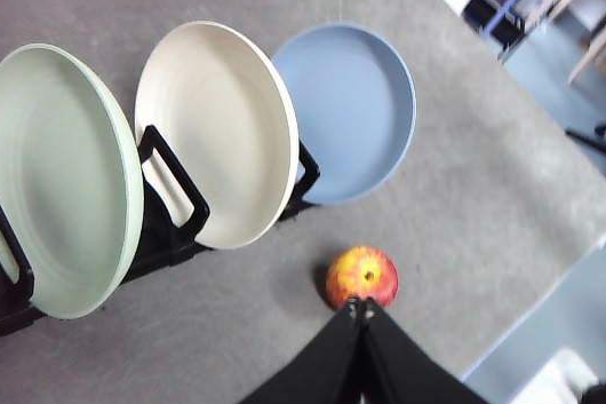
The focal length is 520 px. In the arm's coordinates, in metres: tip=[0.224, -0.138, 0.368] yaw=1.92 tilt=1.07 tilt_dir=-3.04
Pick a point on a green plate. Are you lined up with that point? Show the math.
Green plate: pixel (55, 175)
Where the gripper would land if lowered vertically: below the image
Offset right in the image ≈ -0.143 m
Offset up in the image ≈ 0.210 m
Image right, in the arm's axes = (cos(yaw), sin(yaw)) = (cos(1.92), sin(1.92)) = (-0.342, 0.940)
Image up, in the arm's axes = (-sin(yaw), cos(yaw)) = (-0.940, -0.342)
Move = offset right × image right + offset up × image up = -0.143 × (-0.342, 0.940) + 0.210 × (-0.940, -0.342) = (-0.148, -0.206) m
Target = tip + move = (0.224, -0.138) + (-0.148, -0.206) = (0.076, -0.344) m
Length of the move = √((-0.148)² + (-0.206)²) = 0.254 m
Lined up (within 0.02 m)? 0.254 ≥ 0.02, so no
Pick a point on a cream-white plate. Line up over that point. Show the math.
Cream-white plate: pixel (221, 129)
Where the gripper would land if lowered vertically: below the image
Offset right in the image ≈ -0.034 m
Offset up in the image ≈ 0.282 m
Image right, in the arm's axes = (cos(yaw), sin(yaw)) = (cos(1.92), sin(1.92)) = (-0.342, 0.940)
Image up, in the arm's axes = (-sin(yaw), cos(yaw)) = (-0.940, -0.342)
Move = offset right × image right + offset up × image up = -0.034 × (-0.342, 0.940) + 0.282 × (-0.940, -0.342) = (-0.253, -0.128) m
Target = tip + move = (0.224, -0.138) + (-0.253, -0.128) = (-0.029, -0.266) m
Length of the move = √((-0.253)² + (-0.128)²) = 0.284 m
Lined up before the move (within 0.02 m)? 0.284 ≥ 0.02, so no
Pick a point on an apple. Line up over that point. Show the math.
Apple: pixel (363, 276)
Where the gripper would land if lowered vertically: below the image
Offset right in the image ≈ 0.131 m
Offset up in the image ≈ 0.202 m
Image right, in the arm's axes = (cos(yaw), sin(yaw)) = (cos(1.92), sin(1.92)) = (-0.342, 0.940)
Image up, in the arm's axes = (-sin(yaw), cos(yaw)) = (-0.940, -0.342)
Move = offset right × image right + offset up × image up = 0.131 × (-0.342, 0.940) + 0.202 × (-0.940, -0.342) = (-0.235, 0.054) m
Target = tip + move = (0.224, -0.138) + (-0.235, 0.054) = (-0.011, -0.084) m
Length of the move = √((-0.235)² + 0.054²) = 0.241 m
Lined up before the move (within 0.02 m)? 0.241 ≥ 0.02, so no
